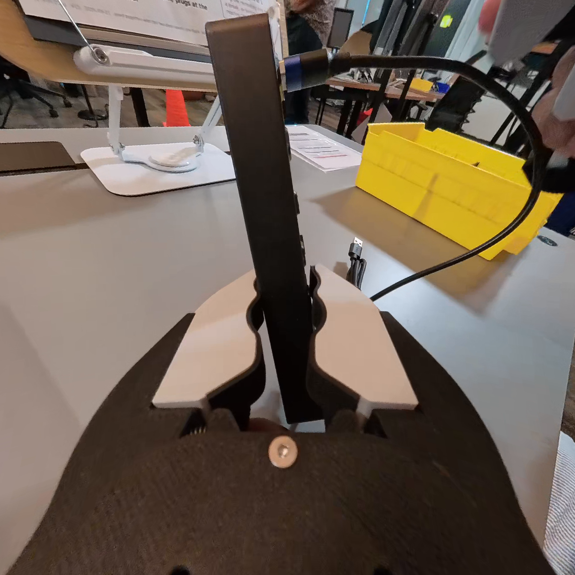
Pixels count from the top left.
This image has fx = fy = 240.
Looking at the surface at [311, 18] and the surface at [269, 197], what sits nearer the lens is the surface at [269, 197].
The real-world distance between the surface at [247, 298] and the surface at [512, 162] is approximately 22.4 inches.
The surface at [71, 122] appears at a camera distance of 90.3 inches.
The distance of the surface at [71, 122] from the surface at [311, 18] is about 91.6 inches.
